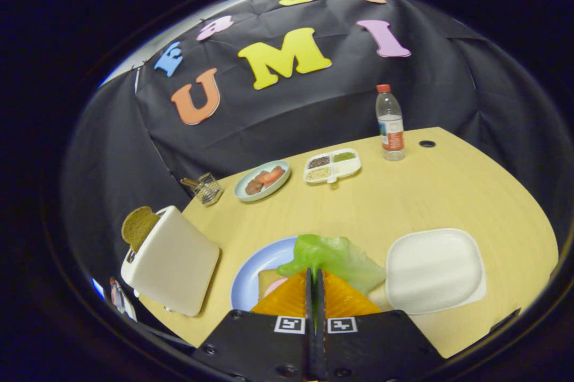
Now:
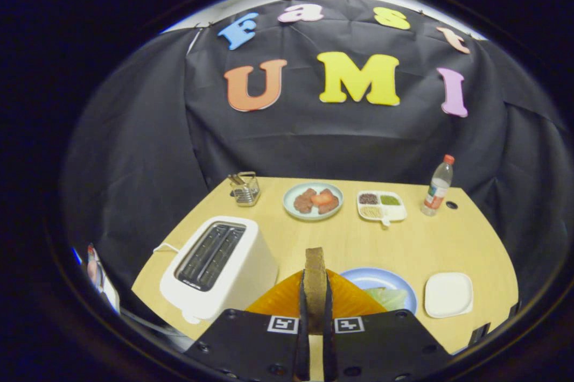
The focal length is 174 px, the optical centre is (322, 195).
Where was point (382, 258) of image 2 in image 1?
[326, 222]
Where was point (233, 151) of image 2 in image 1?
[201, 162]
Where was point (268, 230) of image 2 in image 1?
[223, 221]
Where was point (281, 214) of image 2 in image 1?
[236, 202]
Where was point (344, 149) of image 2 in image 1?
[294, 124]
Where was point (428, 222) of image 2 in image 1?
[394, 168]
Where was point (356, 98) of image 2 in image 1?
[287, 74]
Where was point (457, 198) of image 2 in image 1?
[434, 136]
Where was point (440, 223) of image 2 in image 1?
[412, 166]
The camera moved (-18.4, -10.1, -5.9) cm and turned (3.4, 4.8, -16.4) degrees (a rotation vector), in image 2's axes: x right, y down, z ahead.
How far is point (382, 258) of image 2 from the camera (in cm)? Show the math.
Match in image 1: (326, 222)
Lens distortion: too large to triangulate
Depth ≈ 37.6 cm
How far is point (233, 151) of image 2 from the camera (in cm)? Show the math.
Match in image 1: (201, 162)
Lens distortion: too large to triangulate
Depth ≈ 80.2 cm
